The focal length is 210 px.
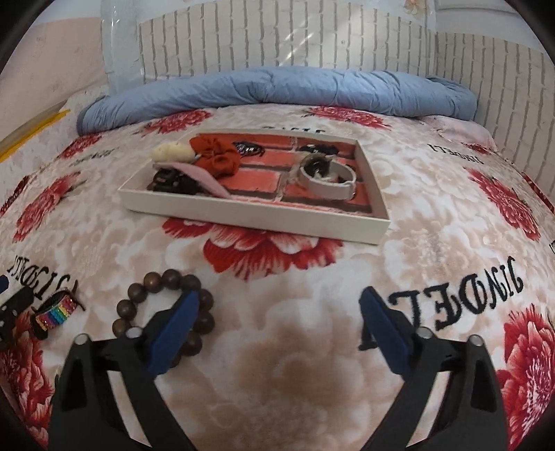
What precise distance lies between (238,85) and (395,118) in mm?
639

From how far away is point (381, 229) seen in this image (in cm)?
19.8

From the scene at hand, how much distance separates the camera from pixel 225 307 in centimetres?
16.1

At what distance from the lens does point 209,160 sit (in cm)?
28.1

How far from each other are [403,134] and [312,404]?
26.25 inches

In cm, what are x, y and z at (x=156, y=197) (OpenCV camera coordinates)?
(-14.1, -3.5, 21.8)

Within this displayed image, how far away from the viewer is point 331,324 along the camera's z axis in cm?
15.0

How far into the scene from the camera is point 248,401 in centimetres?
10.3

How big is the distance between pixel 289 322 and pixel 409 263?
5.54 inches

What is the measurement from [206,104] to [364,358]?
0.88 metres

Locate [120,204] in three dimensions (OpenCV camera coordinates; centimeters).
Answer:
(-24.1, -3.5, 25.9)

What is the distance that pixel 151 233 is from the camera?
221 mm

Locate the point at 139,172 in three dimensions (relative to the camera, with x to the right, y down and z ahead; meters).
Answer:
(-0.207, -0.082, 0.263)

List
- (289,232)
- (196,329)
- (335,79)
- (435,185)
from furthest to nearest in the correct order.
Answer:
(335,79) → (435,185) → (289,232) → (196,329)

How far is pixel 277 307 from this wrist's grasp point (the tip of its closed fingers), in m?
0.04

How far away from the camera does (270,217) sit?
21.0 cm

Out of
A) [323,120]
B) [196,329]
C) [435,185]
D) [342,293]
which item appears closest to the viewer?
[196,329]

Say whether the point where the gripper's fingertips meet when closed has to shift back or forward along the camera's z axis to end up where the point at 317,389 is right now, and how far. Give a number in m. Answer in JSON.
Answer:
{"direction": "back", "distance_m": 0.020}

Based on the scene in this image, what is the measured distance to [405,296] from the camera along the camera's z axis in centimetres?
16.4

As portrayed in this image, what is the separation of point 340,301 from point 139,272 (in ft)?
0.64

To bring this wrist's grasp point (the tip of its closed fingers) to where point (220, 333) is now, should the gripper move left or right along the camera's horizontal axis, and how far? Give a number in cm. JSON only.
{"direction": "left", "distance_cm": 4.5}

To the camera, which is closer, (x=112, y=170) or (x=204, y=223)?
(x=204, y=223)

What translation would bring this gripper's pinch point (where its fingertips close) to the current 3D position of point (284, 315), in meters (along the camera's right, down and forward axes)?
(0.004, 0.032, 0.028)

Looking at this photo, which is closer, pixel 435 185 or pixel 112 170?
pixel 435 185

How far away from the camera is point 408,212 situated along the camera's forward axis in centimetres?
25.3

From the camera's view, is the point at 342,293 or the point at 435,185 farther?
the point at 435,185
